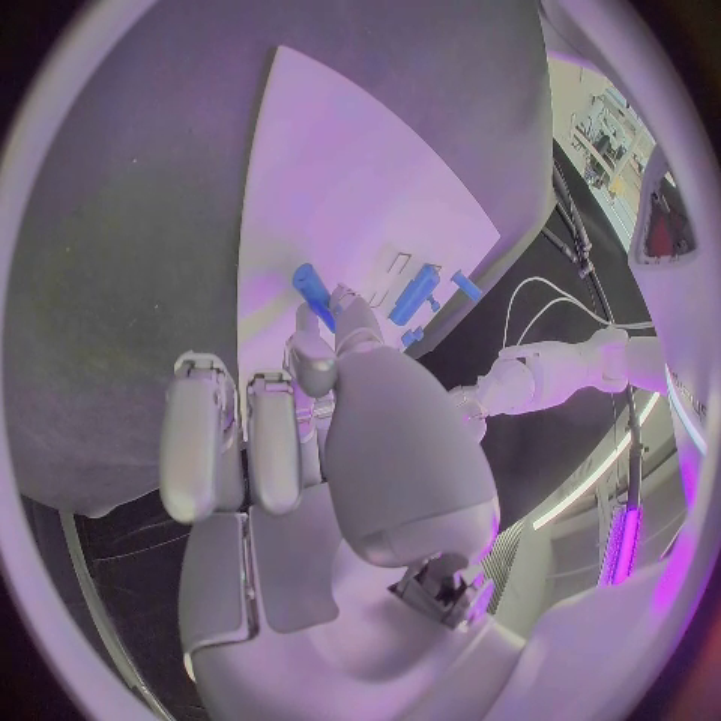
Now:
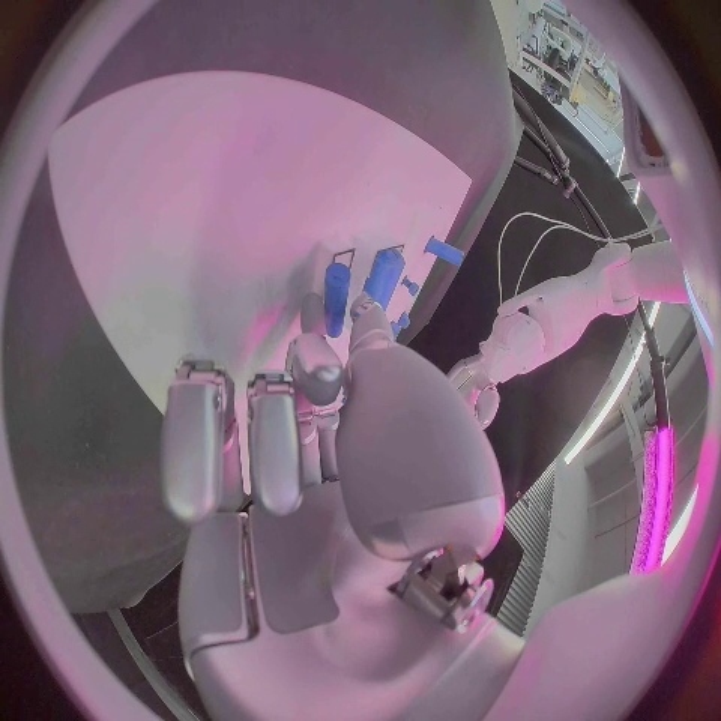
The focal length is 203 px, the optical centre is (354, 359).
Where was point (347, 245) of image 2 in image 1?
[406, 249]
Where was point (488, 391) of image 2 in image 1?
[478, 419]
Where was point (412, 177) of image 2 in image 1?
[459, 219]
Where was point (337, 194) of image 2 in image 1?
[413, 213]
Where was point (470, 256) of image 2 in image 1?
[486, 299]
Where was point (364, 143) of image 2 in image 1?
[438, 186]
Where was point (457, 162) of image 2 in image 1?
[492, 218]
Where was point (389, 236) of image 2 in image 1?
[430, 255]
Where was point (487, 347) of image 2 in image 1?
[483, 381]
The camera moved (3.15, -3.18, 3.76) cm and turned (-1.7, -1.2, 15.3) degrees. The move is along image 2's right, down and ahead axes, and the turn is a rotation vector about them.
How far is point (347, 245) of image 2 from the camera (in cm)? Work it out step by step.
In image 1: (406, 249)
Lens distortion: too large to triangulate
Depth ≈ 12.7 cm
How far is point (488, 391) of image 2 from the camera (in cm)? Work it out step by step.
In image 1: (478, 419)
Lens distortion: too large to triangulate
Depth ≈ 31.5 cm
